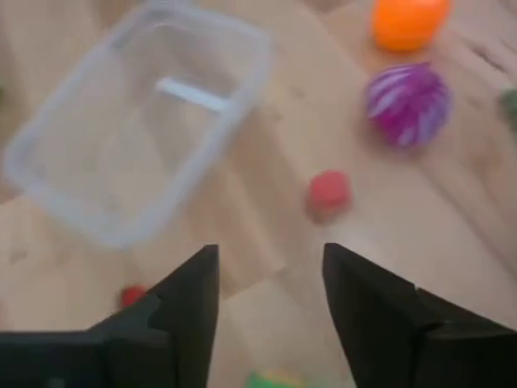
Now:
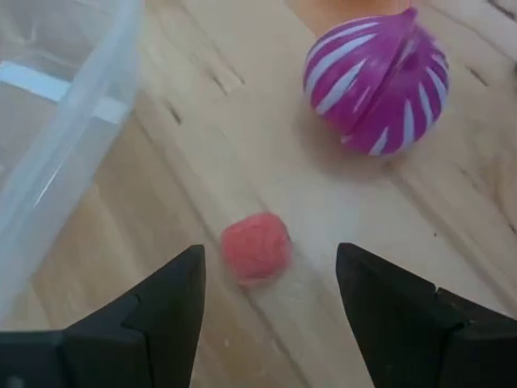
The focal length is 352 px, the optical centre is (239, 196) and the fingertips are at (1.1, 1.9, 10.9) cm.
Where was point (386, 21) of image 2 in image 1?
[412, 66]
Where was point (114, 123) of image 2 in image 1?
[242, 118]
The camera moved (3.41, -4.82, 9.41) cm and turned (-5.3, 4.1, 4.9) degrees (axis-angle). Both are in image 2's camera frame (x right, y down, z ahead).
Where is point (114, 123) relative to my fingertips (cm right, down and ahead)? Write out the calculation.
In image 1: (242, 118)
Lens distortion: small
With the camera's turn undone = (242, 118) rotated by (5.3, -4.1, -4.9) degrees = (208, 84)
Shift in x = 208 - 114 = 94 px
Pixels from centre = 208 - 239 = -31 px
Depth = (focal length × move right - pixels from centre × move ahead) / shift = (352 × 3.41 - (-31) × 9.41) / 94 = (1200.32 - (-291.71)) / 94 = 1492.03 / 94 = 15.9 cm
Right of the camera = (x - centre x) × depth / focal length = (114 - 239) × 15.9 / 352 = -5.6 cm
Down from the camera = (y - centre y) × depth / focal length = (123 - 196) × 15.9 / 352 = -3.3 cm
From the fingertips = (right, down, depth) - fingertips = (-5.6, -3.3, 15.9) - (1.1, 1.9, 10.9) = (-6.7, -5.2, 5.0) cm
Is that point where the fingertips would close? no
